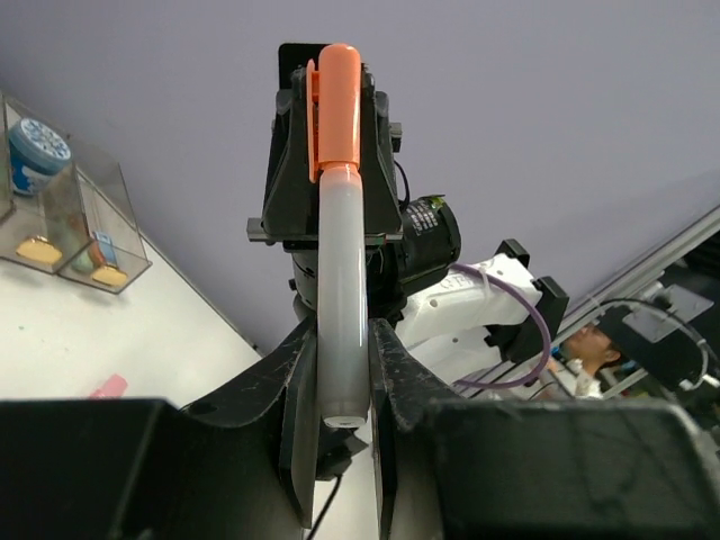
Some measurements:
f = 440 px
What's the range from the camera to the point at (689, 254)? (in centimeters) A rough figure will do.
Depth: 81 cm.
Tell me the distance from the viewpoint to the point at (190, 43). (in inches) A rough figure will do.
About 26 in.
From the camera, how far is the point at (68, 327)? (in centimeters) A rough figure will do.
46 cm.
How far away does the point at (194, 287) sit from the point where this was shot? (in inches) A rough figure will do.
29 in from the camera.
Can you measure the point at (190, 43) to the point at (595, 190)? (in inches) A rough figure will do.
I get 27 in.
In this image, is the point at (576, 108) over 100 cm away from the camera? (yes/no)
no
